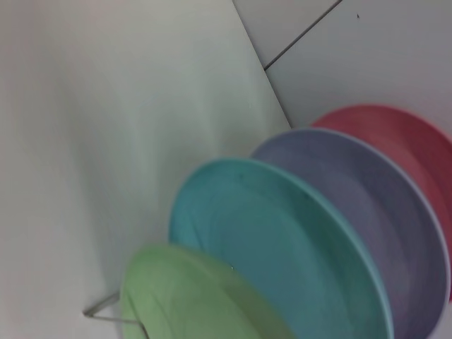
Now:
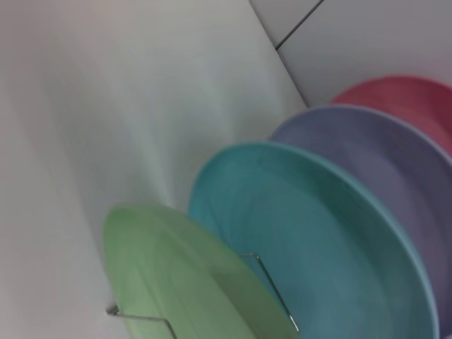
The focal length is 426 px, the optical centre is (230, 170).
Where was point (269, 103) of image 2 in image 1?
[254, 120]
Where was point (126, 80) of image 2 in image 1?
[119, 90]
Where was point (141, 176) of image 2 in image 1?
[126, 183]
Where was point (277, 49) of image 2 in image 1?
[265, 69]
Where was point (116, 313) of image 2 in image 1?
[92, 315]
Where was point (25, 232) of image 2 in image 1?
[10, 229]
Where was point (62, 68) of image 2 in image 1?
[58, 73]
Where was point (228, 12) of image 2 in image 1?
[221, 31]
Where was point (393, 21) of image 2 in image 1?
[374, 54]
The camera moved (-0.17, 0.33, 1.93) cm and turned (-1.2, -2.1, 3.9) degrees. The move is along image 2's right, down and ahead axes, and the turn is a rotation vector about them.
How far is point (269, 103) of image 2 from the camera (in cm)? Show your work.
In image 1: (254, 120)
Lens distortion: small
Corrected for the turn = (254, 120) rotated by (1.2, 2.1, -3.9) degrees = (266, 109)
Disparity in y = 109 - 103 = 6 px, too small to triangulate
Depth: about 47.6 cm
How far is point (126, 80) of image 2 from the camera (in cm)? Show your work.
In image 1: (119, 90)
Lens distortion: small
Corrected for the turn = (119, 90) rotated by (1.2, 2.1, -3.9) degrees = (130, 89)
Disparity in y = 89 - 80 = 9 px, too small to triangulate
Depth: about 39.9 cm
